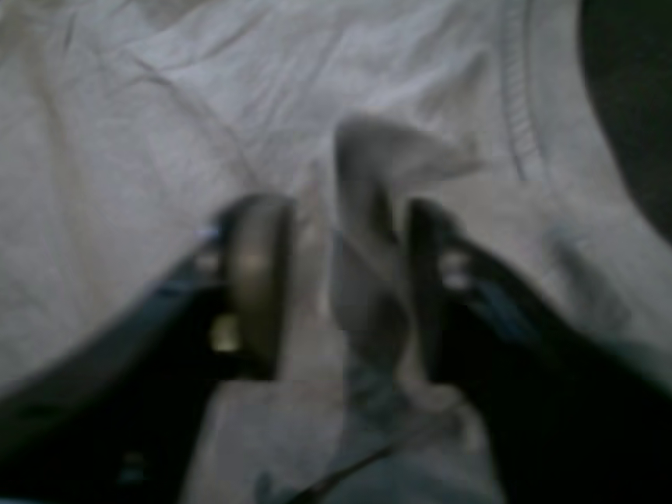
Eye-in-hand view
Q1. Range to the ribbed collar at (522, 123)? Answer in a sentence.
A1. It's 16.3 cm away.

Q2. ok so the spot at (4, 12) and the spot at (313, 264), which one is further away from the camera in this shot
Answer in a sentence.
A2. That's the spot at (4, 12).

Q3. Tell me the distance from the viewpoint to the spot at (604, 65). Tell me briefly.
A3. Estimated at 15.5 cm.

